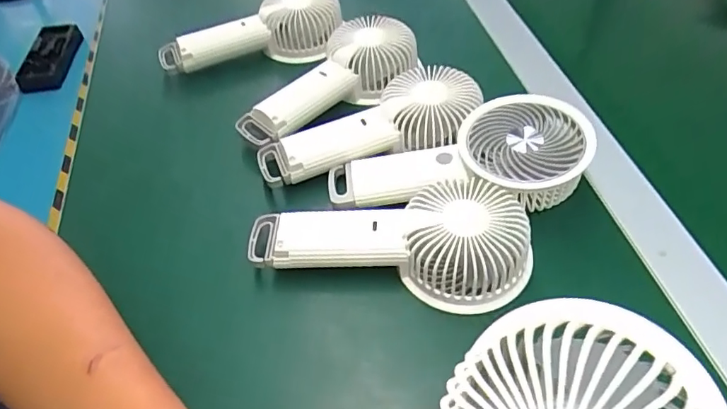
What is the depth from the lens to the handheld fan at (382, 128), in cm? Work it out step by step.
Edge pixels: (256, 154), (483, 96)
Real size parallel to the image plane ≈ 18.5 cm
Size in pixels = √((483 - 256)² + (154 - 96)²) = 234 px
Focal length ≈ 520 px
Distance = focal length · real size / size in pixels = 520 · 18.5 / 234 = 41.1 cm
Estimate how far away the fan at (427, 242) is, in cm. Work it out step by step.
Edge pixels: (247, 246), (532, 246)
Real size parallel to the image plane ≈ 18.8 cm
Size in pixels = 532 - 247 = 285 px
Distance = focal length · real size / size in pixels = 520 · 18.8 / 285 = 34.3 cm
